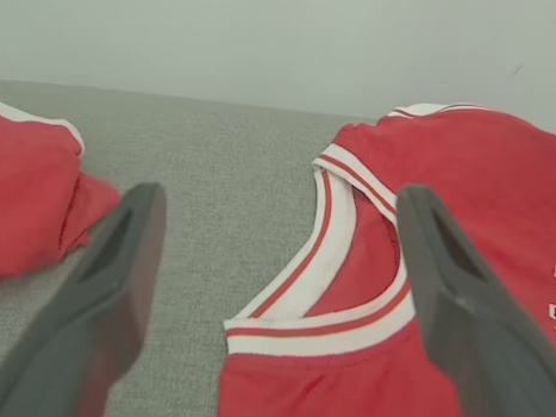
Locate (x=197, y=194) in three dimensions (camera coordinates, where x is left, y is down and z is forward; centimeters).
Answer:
(4.5, -0.8, 32.3)

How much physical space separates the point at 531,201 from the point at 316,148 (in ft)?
0.444

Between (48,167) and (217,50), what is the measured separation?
364 millimetres

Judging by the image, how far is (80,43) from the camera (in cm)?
59.6

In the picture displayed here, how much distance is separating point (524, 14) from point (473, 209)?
0.360 meters

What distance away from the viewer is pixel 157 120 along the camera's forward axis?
40.1cm

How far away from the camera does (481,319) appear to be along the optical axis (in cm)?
7.9

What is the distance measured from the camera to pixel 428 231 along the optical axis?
0.094 m

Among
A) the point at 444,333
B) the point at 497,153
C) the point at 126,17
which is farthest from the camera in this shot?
the point at 126,17

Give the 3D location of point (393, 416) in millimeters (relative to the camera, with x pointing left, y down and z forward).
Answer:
(-41, 74, 219)

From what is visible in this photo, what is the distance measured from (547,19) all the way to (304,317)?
488 mm

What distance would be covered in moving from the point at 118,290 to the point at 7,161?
218 millimetres

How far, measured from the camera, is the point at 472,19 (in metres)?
0.584

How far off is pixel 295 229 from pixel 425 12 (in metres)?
0.373

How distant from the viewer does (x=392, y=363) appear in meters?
0.238

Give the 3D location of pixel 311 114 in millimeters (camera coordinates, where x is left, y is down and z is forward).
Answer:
(-25, -71, 437)

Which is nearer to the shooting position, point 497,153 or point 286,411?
point 286,411

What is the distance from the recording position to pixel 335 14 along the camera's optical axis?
0.580 meters

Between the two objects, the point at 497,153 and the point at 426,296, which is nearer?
the point at 426,296

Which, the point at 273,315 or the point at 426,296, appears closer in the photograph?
the point at 426,296

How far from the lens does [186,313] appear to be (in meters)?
0.253

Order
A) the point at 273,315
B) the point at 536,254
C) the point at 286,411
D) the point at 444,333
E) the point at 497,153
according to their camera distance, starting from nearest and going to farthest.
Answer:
the point at 444,333, the point at 286,411, the point at 273,315, the point at 536,254, the point at 497,153

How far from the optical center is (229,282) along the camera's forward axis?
0.268m
